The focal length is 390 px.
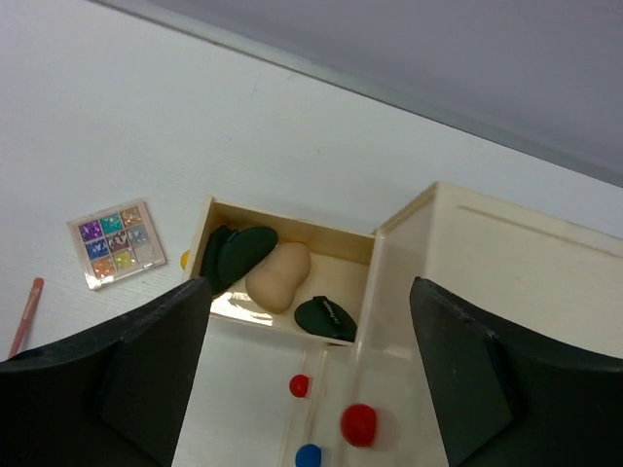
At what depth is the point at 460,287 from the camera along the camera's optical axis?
167mm

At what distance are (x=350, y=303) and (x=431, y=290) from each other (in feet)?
0.60

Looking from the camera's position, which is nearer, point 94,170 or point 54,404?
point 54,404

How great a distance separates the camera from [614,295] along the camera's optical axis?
181mm

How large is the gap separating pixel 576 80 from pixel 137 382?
48.2cm

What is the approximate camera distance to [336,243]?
28.1cm

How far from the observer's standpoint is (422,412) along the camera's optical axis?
5.97 inches

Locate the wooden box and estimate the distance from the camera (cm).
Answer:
(506, 273), 17.3 cm

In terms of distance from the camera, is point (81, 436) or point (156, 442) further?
point (156, 442)

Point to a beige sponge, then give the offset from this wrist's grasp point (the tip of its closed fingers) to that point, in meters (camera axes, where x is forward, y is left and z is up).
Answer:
(277, 276), offset (0.121, 0.021, -0.011)

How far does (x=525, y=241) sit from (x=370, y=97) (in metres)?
0.34

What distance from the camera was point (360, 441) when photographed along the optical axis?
17.9 cm

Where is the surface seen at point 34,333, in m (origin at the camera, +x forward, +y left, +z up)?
(0.335, 0.242, -0.090)

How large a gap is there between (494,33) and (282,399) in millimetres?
407

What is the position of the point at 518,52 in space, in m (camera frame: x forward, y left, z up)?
(0.381, -0.212, 0.181)

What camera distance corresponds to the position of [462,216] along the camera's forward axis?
0.578 feet

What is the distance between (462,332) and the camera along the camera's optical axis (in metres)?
0.10

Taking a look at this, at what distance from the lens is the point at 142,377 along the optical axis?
0.09 metres

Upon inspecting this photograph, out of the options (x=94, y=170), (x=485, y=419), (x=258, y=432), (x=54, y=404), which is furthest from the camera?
(x=94, y=170)
